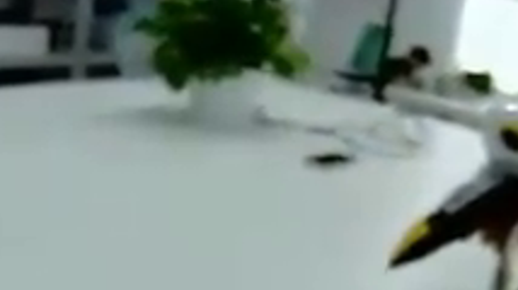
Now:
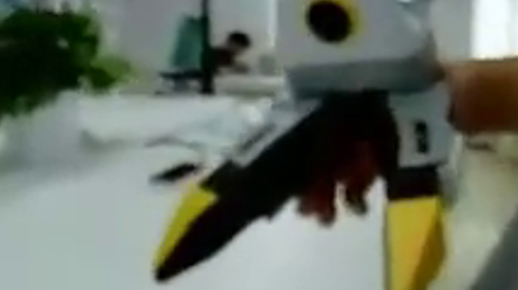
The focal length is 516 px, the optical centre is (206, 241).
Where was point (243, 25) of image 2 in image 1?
[425, 41]
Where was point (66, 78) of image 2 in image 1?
[252, 59]
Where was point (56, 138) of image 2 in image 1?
[233, 108]
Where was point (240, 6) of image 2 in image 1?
[426, 22]
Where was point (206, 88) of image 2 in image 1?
[378, 94]
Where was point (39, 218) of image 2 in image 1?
[209, 166]
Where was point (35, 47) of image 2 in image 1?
[230, 26]
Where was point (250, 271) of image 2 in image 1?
[362, 242]
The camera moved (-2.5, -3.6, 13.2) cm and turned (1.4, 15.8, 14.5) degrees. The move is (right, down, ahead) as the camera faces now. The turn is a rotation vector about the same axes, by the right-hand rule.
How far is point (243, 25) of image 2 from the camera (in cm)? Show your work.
Same point in image 1: (425, 41)
Lens distortion: too large to triangulate
Estimated depth ≈ 513.2 cm
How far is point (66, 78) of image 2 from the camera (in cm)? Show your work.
Same point in image 1: (252, 59)
Lens distortion: too large to triangulate
Estimated depth ≈ 81.2 cm
